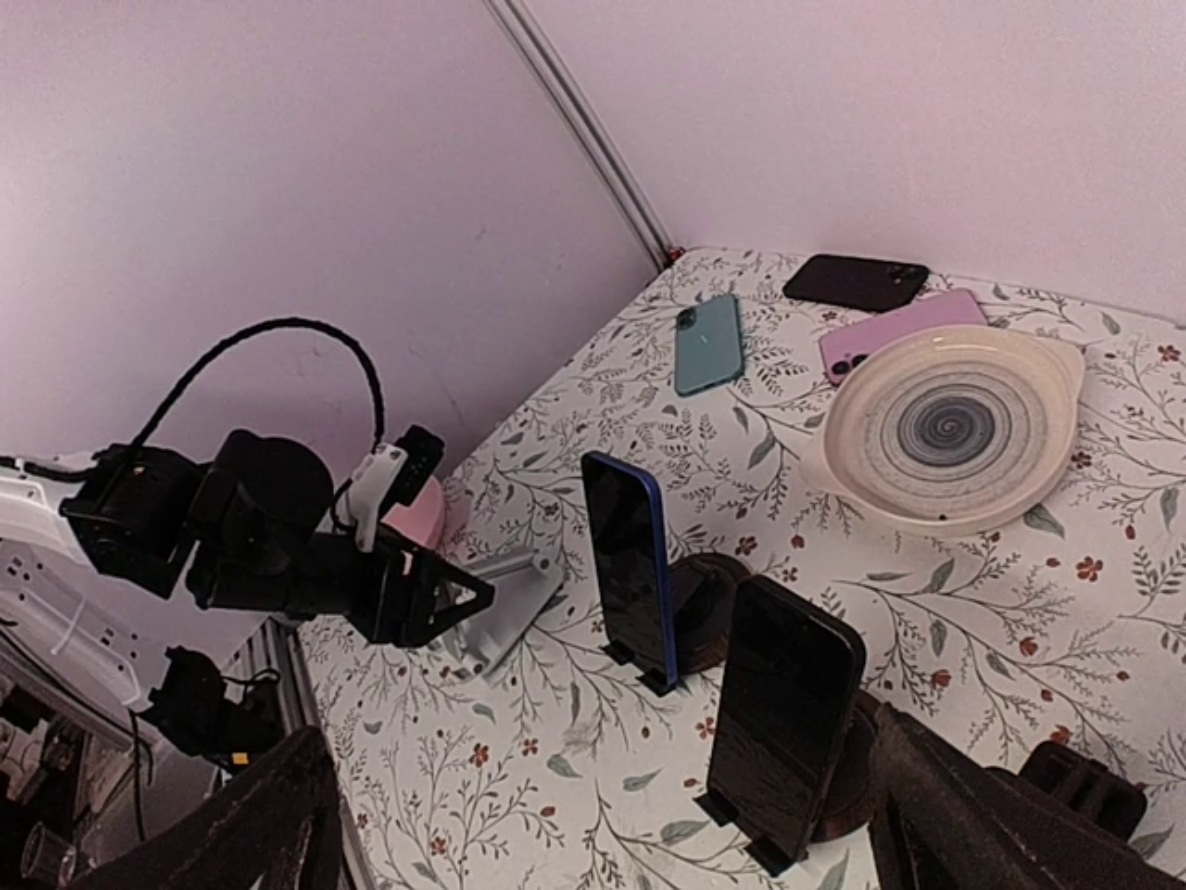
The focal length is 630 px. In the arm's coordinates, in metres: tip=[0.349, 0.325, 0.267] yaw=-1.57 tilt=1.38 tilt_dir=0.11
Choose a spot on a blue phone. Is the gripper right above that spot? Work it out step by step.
Blue phone: pixel (623, 495)
Spot straight below the gripper: below the picture
Offset right in the picture ~ -0.057 m
Offset up in the picture ~ 0.215 m
Picture right, in the arm's axes = (cos(yaw), sin(yaw)) = (cos(-1.57), sin(-1.57)) = (0.001, -1.000)
Picture up, in the arm's axes = (-sin(yaw), cos(yaw)) = (1.000, 0.001)
Move = offset right * picture right + offset up * picture up = -0.057 * (0.001, -1.000) + 0.215 * (1.000, 0.001) = (0.215, 0.057) m
Goal = tip + move = (0.349, 0.325) + (0.215, 0.057) = (0.564, 0.382) m
Distance to move = sqrt(0.215**2 + 0.057**2) = 0.222 m
Lined up (within 0.02 m)? 0.222 >= 0.02, so no
